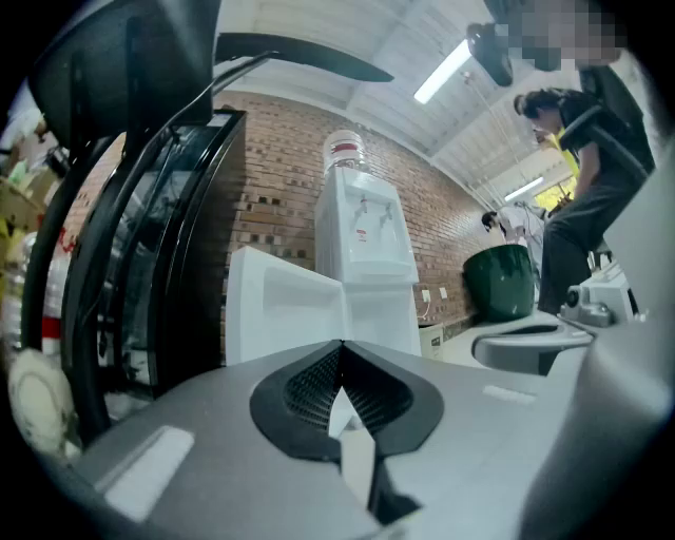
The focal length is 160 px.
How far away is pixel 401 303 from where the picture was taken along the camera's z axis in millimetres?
454

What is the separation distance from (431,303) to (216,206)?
1375 millimetres

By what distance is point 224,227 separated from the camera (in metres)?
0.53

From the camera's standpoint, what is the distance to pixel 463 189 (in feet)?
8.29

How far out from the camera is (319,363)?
0.08m

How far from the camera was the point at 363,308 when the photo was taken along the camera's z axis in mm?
400

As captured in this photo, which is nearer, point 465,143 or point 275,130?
point 275,130

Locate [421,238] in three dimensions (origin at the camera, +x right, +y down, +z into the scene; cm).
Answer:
(71.3, -24.9, 127.0)

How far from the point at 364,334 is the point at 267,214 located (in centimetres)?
73.1

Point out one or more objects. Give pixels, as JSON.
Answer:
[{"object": "door", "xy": [280, 311]}]

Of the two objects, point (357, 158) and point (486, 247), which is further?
point (486, 247)

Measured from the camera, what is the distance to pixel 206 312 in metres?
0.40

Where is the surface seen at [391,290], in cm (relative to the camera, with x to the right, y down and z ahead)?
(15.7, 6.7, 45.3)

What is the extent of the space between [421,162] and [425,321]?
2.14 meters

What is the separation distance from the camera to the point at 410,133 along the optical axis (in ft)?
6.38

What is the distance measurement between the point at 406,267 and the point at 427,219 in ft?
4.08

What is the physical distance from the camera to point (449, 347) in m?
0.92

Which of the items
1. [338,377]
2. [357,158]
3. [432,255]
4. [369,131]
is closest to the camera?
[338,377]
